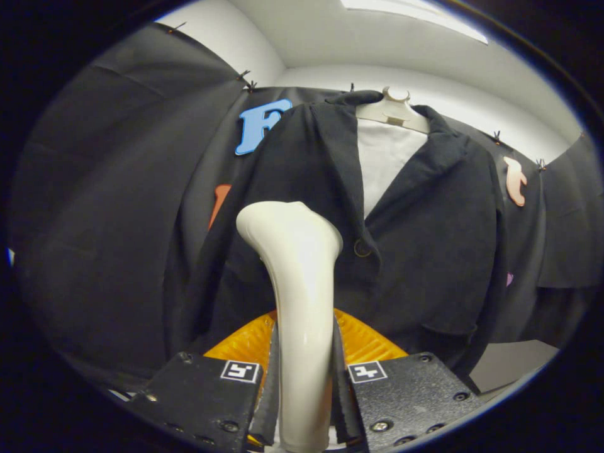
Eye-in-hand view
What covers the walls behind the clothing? Black cloth or sheeting
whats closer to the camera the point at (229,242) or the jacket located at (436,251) The jacket located at (436,251).
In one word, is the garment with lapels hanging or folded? Hanging
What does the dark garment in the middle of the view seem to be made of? It seems to be made of woven fabric.
